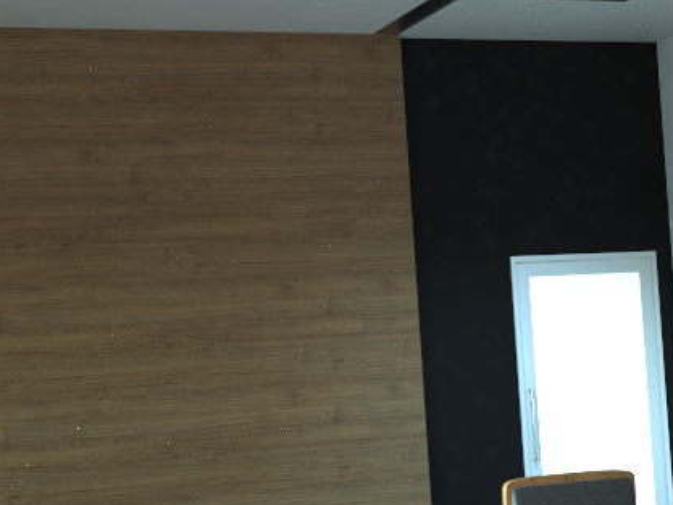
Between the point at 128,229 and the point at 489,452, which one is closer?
the point at 128,229

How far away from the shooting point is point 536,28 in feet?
33.1

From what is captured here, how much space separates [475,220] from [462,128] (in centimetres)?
65

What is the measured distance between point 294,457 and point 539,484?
18.3ft

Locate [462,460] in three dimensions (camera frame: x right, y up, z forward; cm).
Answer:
(87, -145, 994)

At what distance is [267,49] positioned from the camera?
9.59m

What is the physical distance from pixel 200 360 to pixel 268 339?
1.60 feet

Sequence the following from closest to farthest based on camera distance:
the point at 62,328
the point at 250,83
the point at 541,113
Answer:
the point at 62,328, the point at 250,83, the point at 541,113

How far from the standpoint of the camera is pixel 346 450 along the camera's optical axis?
9510 millimetres

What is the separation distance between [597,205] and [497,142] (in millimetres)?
910

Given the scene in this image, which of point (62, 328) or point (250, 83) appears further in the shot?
point (250, 83)

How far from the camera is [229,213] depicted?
937 centimetres

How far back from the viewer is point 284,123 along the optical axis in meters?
9.58

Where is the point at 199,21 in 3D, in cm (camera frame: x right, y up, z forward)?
(-88, 147, 919)

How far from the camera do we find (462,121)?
33.4 feet

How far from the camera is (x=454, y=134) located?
1016 centimetres

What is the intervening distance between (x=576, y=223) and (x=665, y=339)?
1.11m

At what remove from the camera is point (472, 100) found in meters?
10.2

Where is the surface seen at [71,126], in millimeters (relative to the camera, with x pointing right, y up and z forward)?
(-1678, 797, 9038)

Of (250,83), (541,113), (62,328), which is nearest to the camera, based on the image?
(62,328)

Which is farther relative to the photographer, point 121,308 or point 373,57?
point 373,57

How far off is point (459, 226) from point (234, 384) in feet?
6.63

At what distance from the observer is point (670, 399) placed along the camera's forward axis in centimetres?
1061
